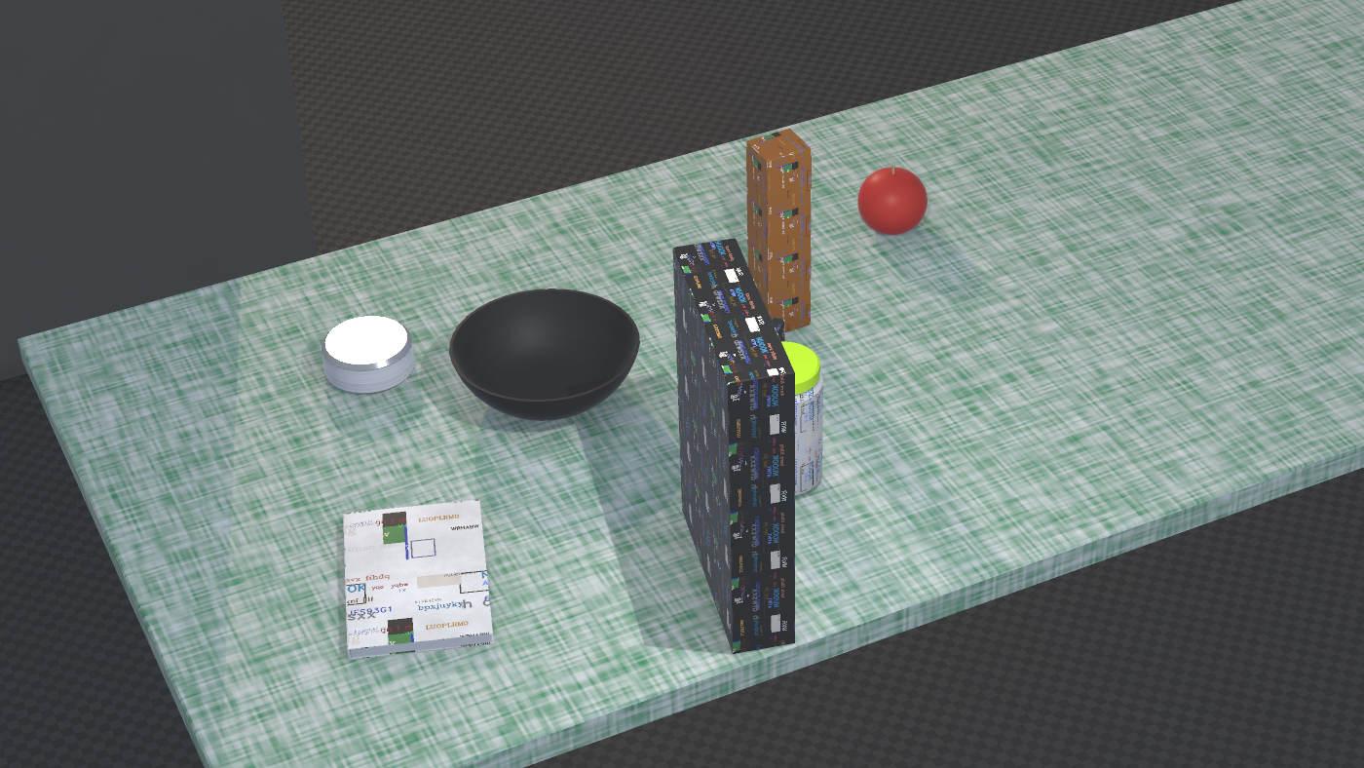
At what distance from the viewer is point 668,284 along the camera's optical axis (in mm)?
2452

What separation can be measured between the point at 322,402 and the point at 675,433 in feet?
1.096

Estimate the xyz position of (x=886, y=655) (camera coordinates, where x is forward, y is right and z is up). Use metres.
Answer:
(3.070, 0.252, -0.335)

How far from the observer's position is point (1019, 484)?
2.191 metres

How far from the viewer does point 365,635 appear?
6.693 ft

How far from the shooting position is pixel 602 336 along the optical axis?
7.671ft

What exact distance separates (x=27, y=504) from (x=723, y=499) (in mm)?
1667

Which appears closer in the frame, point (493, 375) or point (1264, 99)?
point (493, 375)

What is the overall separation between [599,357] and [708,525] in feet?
1.103

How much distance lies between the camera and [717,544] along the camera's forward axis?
201.7 centimetres

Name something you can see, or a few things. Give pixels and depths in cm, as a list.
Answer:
- can [367, 355]: 231.2 cm
- bowl [545, 352]: 235.2 cm

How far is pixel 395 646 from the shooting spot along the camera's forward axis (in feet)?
6.679

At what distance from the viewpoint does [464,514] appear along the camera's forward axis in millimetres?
2161

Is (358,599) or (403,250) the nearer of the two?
(358,599)

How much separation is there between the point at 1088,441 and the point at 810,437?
0.888 feet

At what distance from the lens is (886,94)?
414.6 cm

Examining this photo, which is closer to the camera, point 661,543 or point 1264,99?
point 661,543

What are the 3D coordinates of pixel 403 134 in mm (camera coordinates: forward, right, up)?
(4083, -457, 409)
